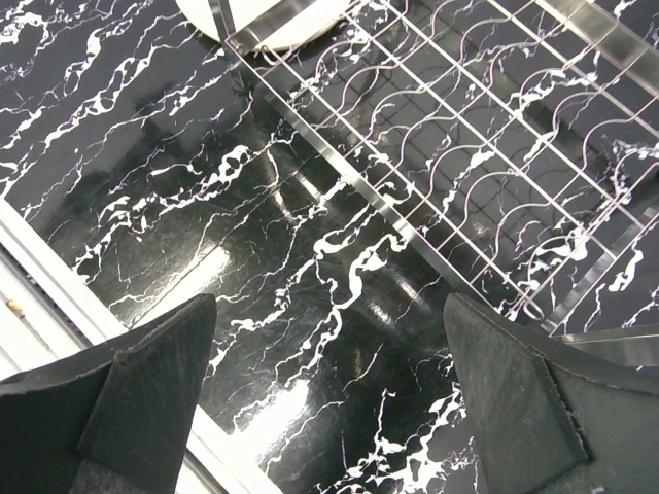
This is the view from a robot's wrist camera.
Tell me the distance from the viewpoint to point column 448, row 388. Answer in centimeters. Approx. 35.5 centimeters
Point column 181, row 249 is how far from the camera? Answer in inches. Approx. 15.2 inches
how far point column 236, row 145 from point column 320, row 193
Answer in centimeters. Approx. 10.2 centimeters
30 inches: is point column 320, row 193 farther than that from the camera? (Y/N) N
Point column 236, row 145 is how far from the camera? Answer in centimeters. Approx. 41.3 centimeters
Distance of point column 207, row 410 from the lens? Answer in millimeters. Approx. 349 millimeters
